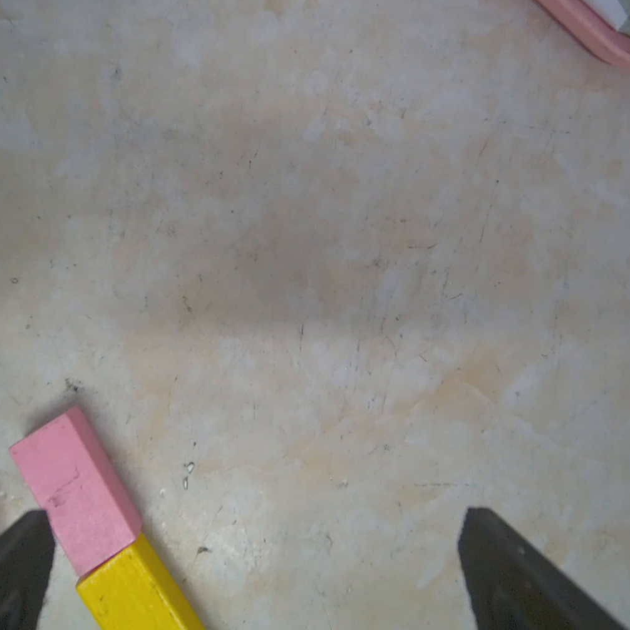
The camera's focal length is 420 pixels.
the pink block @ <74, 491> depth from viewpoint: 17.6 cm
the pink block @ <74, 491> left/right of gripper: left
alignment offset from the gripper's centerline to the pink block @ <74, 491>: left: 7.9 cm, down: 6.8 cm
